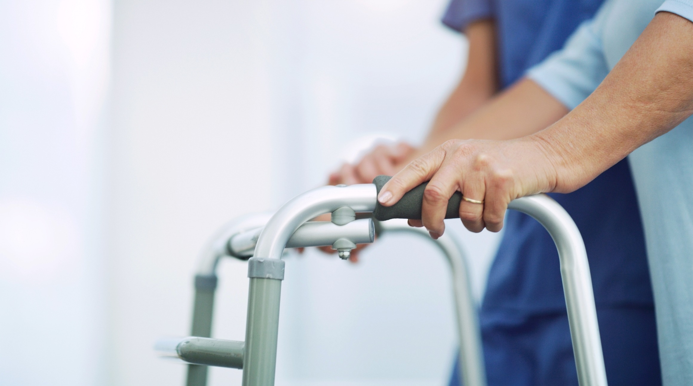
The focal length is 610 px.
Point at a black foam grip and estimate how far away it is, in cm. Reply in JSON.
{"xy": [411, 203], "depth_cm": 49.2}
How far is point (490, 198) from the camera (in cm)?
48.6
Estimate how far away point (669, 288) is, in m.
0.535
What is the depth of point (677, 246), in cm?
52.9
